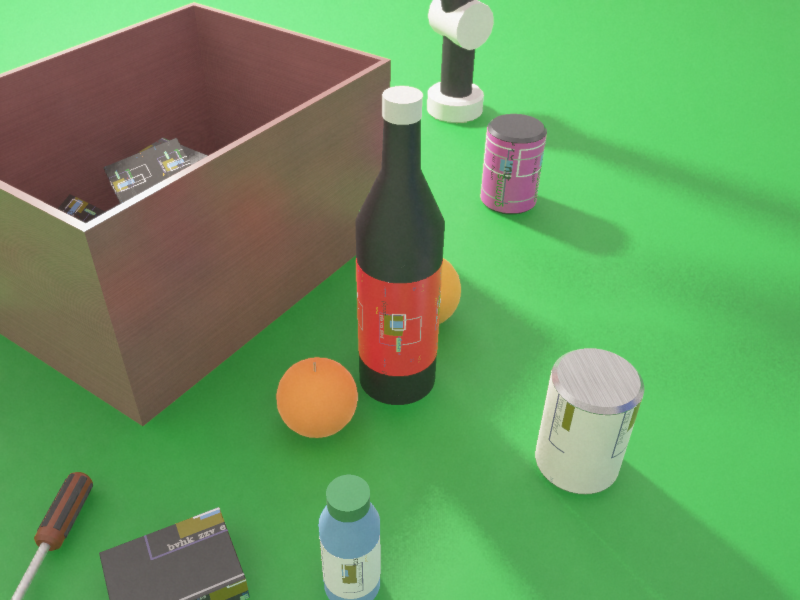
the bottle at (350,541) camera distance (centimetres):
52.5
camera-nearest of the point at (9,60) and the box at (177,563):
box at (177,563)
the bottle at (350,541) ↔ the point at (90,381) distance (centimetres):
34.2
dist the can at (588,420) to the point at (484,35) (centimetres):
71.2
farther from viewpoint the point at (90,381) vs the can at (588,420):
point at (90,381)
